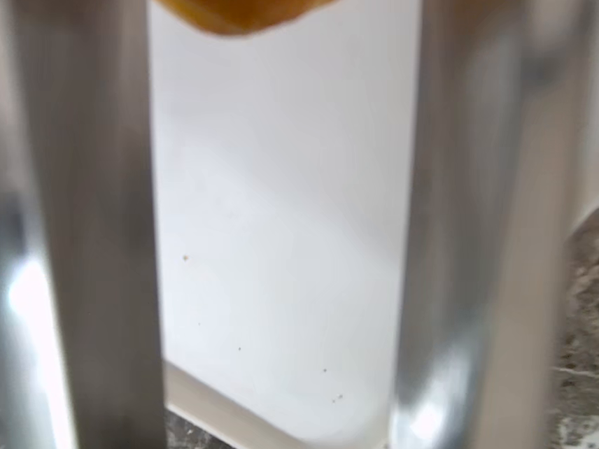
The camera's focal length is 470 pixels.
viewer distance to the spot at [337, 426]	0.206 m
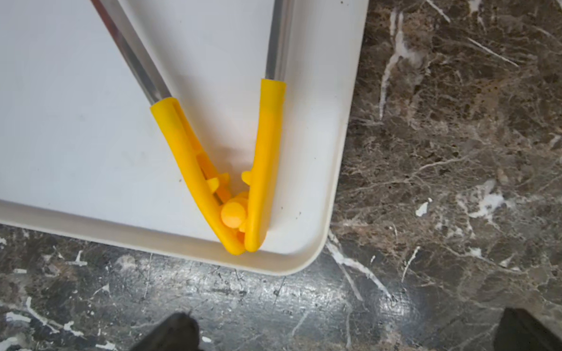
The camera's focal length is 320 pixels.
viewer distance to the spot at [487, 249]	0.208 m
